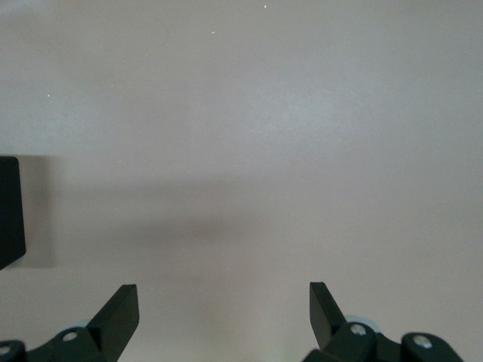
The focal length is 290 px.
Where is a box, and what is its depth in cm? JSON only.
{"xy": [9, 211], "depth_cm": 60.2}
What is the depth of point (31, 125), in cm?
62.1
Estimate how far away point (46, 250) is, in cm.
66.1
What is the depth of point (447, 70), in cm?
57.4
